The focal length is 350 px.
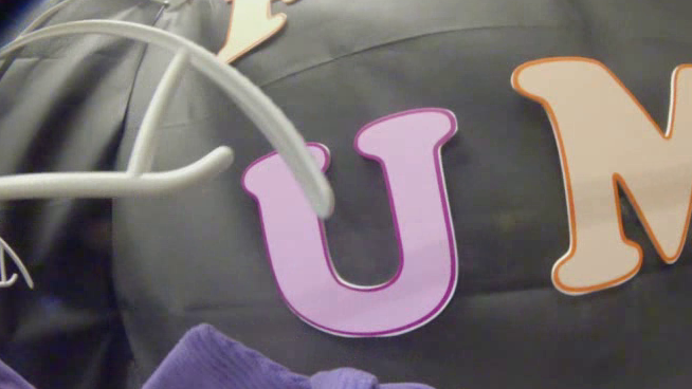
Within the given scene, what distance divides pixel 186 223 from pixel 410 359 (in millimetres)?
363

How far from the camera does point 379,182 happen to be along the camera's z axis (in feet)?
1.292

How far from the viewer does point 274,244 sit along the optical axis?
1.414ft

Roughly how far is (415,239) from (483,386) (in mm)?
208

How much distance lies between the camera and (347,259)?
1.283 ft

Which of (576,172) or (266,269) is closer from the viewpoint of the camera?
(576,172)

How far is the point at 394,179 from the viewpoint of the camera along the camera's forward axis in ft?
1.253

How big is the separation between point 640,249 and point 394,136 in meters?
0.321

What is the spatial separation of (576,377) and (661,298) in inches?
5.95

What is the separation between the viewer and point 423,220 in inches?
14.19

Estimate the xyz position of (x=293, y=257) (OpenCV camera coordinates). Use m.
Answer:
(-0.067, 0.085, 0.414)

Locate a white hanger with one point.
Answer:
(79, 182)

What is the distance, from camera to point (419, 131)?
1.245 feet

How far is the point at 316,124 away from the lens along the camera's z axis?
0.445 metres

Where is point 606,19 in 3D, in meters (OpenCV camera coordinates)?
(0.330, -0.318, 0.321)

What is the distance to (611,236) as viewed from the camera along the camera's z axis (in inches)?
10.92

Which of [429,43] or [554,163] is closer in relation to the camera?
[554,163]
